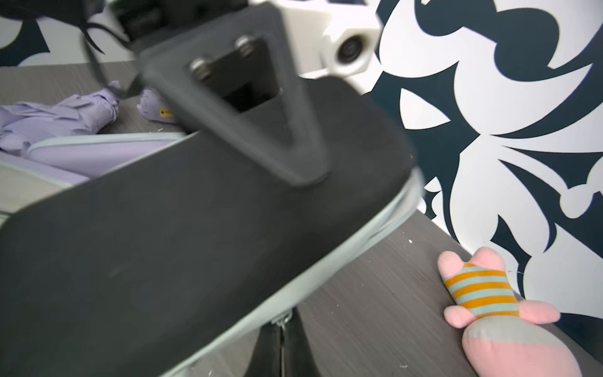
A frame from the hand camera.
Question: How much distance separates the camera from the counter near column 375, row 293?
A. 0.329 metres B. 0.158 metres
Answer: A

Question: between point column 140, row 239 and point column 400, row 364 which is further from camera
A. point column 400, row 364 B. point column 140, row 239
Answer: A

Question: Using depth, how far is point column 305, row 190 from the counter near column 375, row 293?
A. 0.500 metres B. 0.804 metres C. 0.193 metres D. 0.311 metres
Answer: D

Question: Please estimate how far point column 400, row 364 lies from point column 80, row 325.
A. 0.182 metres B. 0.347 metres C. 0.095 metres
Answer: B

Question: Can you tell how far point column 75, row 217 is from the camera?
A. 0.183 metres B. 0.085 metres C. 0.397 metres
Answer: B

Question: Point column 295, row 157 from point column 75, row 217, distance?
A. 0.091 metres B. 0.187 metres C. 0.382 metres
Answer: A

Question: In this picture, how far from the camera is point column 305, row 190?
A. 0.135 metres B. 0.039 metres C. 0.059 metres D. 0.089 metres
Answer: D

